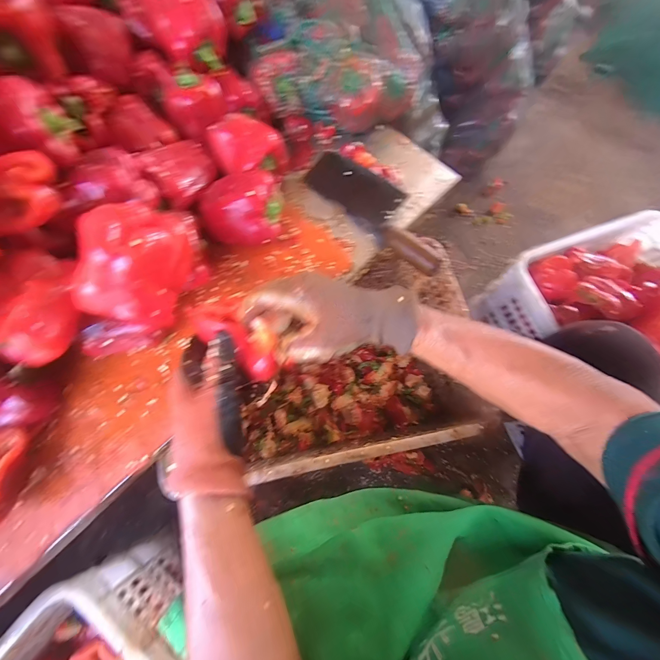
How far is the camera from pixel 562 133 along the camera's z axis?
84.9 cm

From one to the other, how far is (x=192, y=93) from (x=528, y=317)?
612mm

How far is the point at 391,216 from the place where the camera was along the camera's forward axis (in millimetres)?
408

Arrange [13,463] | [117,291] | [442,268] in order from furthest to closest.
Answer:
[442,268]
[13,463]
[117,291]

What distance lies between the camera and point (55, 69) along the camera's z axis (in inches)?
12.59

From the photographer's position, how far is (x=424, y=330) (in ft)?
0.821

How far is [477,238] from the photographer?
0.810 m

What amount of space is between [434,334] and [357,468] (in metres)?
0.512

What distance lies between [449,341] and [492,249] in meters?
0.688

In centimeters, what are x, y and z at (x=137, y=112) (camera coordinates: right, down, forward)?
(-24.5, -27.6, 37.1)

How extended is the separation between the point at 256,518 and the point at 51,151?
2.114ft

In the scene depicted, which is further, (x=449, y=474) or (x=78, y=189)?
(x=449, y=474)

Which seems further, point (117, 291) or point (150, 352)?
point (150, 352)

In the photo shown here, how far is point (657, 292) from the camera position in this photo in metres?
0.433

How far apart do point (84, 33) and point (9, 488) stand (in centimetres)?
50.8

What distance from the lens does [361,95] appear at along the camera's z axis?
39.8cm

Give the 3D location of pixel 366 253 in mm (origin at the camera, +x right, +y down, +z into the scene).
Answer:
(50, -106, 404)

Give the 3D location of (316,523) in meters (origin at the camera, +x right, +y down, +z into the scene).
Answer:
(-0.017, 0.241, 0.362)

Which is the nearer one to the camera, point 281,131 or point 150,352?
point 150,352

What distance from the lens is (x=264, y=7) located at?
0.421 meters

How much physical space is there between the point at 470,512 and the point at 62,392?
0.465 meters

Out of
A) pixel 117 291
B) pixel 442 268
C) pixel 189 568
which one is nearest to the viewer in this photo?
pixel 189 568

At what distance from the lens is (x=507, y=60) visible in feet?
2.124
